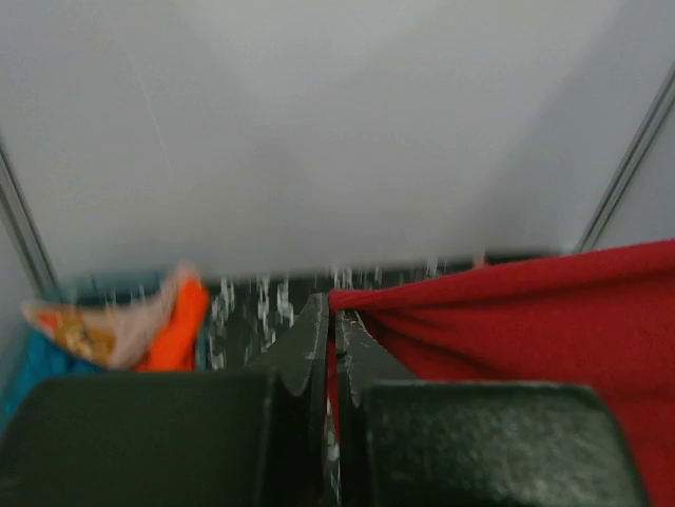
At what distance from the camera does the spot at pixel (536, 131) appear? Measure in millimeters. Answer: The depth is 813 mm.
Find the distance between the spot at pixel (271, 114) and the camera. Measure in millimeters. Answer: Roughly 662 mm.
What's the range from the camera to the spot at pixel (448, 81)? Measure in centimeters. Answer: 70.5 cm from the camera.
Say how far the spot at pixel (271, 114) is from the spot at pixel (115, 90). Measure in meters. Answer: That's roughly 0.226 m.
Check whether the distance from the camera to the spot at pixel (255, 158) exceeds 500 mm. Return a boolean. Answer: true
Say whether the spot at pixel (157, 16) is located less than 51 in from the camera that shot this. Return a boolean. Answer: true
